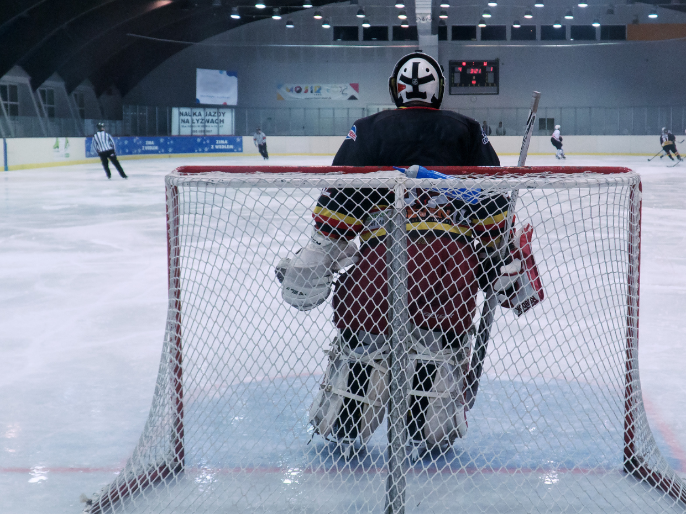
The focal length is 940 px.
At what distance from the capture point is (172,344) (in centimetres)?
272

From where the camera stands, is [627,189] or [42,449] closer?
[627,189]

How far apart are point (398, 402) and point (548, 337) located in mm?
2583

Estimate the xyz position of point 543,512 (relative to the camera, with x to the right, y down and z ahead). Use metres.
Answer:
(0.57, 0.73, 2.66)

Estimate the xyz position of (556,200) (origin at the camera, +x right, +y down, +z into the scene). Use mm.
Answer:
(833, -222, 3605)

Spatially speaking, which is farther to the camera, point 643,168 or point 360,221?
point 643,168

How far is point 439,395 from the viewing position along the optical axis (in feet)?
9.25

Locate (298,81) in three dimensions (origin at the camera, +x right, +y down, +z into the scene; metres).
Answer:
(-1.88, -7.54, 40.20)

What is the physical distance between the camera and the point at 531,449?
3156 mm

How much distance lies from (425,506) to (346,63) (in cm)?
3817

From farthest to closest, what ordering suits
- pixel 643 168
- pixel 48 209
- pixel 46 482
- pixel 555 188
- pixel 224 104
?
1. pixel 224 104
2. pixel 643 168
3. pixel 48 209
4. pixel 46 482
5. pixel 555 188

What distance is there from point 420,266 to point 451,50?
37.6m

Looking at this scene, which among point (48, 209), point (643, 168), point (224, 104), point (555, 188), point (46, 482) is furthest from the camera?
point (224, 104)

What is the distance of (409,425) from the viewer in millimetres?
3004

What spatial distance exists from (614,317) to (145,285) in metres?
4.24

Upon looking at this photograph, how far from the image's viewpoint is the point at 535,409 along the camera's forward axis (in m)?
3.59

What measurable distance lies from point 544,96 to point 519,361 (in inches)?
1413

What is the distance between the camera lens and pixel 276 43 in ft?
132

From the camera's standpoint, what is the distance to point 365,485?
2.87m

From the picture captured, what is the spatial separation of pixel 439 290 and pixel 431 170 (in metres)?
0.46

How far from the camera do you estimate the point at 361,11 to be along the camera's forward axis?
37316 mm

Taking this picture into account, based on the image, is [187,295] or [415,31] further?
[415,31]

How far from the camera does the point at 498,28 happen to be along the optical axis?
1525 inches
